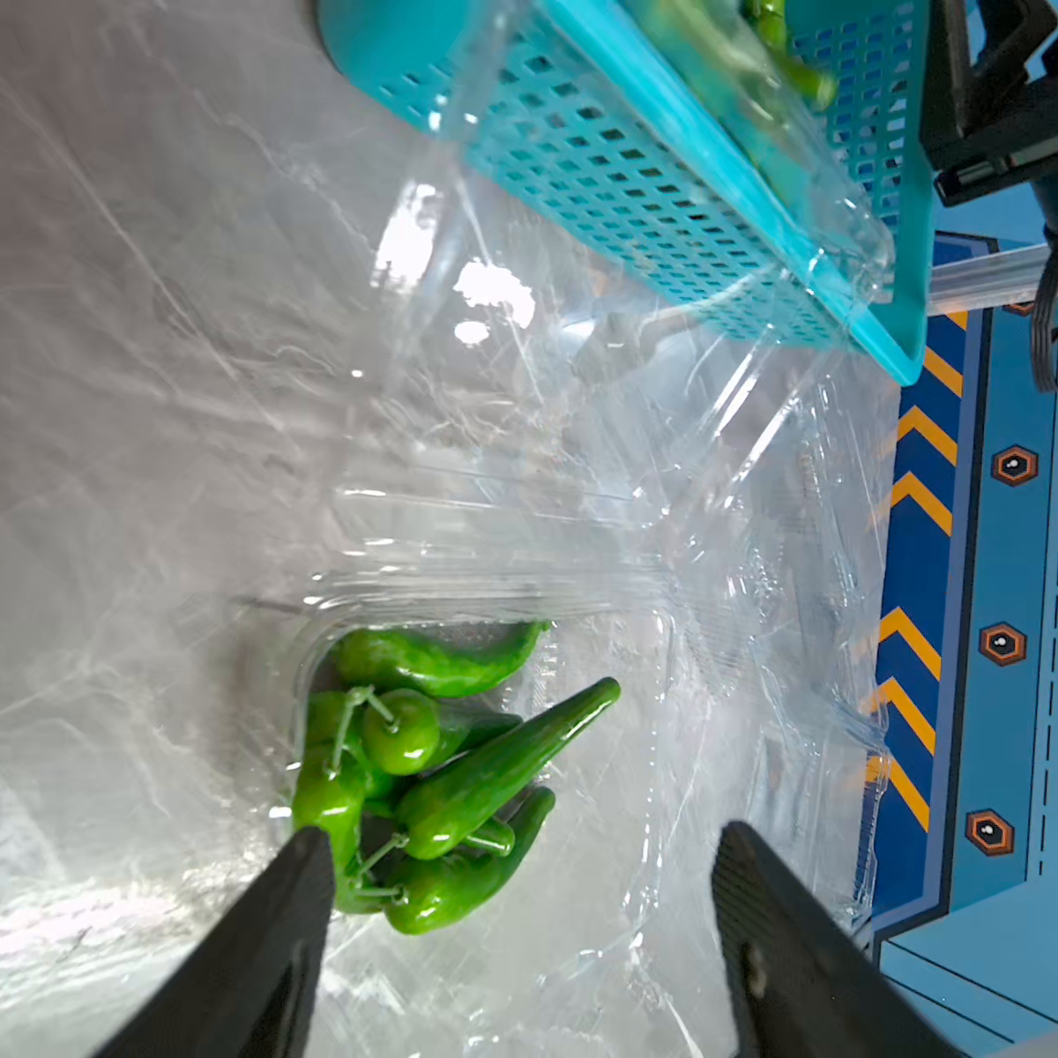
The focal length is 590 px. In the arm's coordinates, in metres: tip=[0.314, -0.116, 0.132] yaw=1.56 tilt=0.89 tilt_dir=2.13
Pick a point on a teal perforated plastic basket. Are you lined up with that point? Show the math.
Teal perforated plastic basket: pixel (603, 141)
Spot straight below the gripper: (244, 691)
Gap right in the image ≈ 0.079 m
Gap up in the image ≈ 0.154 m
Image right, in the arm's axes = (cos(yaw), sin(yaw)) = (cos(1.56), sin(1.56)) = (0.011, 1.000)
Image up, in the arm's axes = (-sin(yaw), cos(yaw)) = (-1.000, 0.011)
Move = gap right · image right + gap up · image up = 0.079 · (0.011, 1.000) + 0.154 · (-1.000, 0.011) = (-0.153, 0.081) m
Goal = tip + move = (0.314, -0.116) + (-0.153, 0.081) = (0.161, -0.035) m
Distance to move = √((-0.153)² + 0.081²) = 0.173 m
Lined up (within 0.02 m)? 0.173 ≥ 0.02, so no
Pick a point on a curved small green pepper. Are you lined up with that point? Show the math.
Curved small green pepper: pixel (444, 887)
Spot straight below the gripper: (244, 691)
Gap right in the image ≈ 0.046 m
Gap up in the image ≈ -0.063 m
Image right, in the arm's axes = (cos(yaw), sin(yaw)) = (cos(1.56), sin(1.56)) = (0.011, 1.000)
Image up, in the arm's axes = (-sin(yaw), cos(yaw)) = (-1.000, 0.011)
Move = gap right · image right + gap up · image up = 0.046 · (0.011, 1.000) + (-0.063) · (-1.000, 0.011) = (0.064, 0.045) m
Goal = tip + move = (0.314, -0.116) + (0.064, 0.045) = (0.378, -0.071) m
Distance to move = √(0.064² + 0.045²) = 0.078 m
Lined up (within 0.02 m)? 0.078 ≥ 0.02, so no
